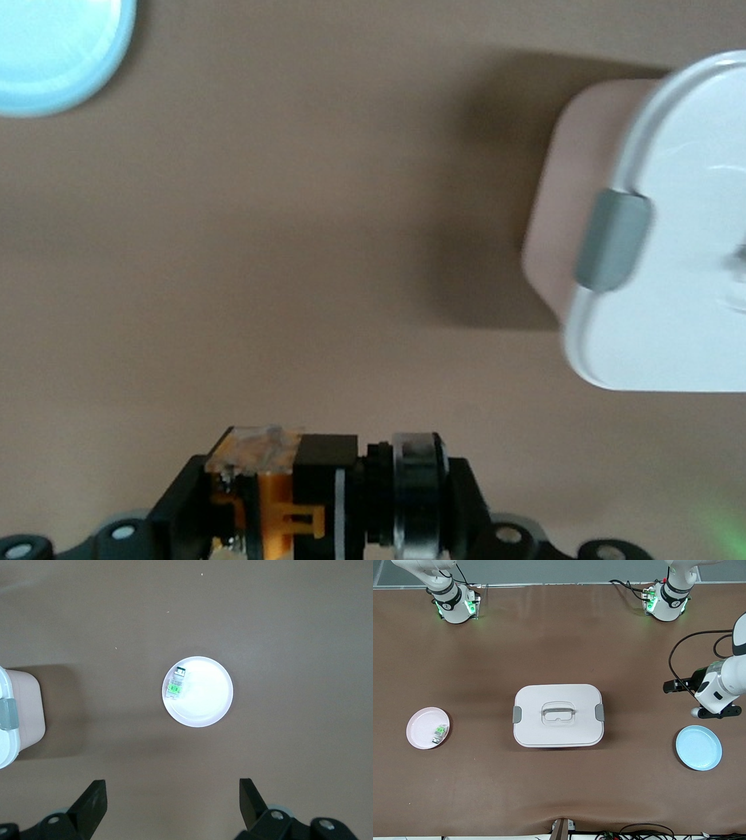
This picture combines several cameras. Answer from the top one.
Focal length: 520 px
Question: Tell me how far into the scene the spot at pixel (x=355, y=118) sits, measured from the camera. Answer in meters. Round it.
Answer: 0.42 m.

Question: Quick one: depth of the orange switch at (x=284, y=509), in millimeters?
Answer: 134 mm.

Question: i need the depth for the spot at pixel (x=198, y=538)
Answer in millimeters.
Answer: 134 mm.

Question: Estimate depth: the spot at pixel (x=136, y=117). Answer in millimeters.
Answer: 395 mm.

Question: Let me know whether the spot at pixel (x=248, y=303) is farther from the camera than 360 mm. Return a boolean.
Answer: True

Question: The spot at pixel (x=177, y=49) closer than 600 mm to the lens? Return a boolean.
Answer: True

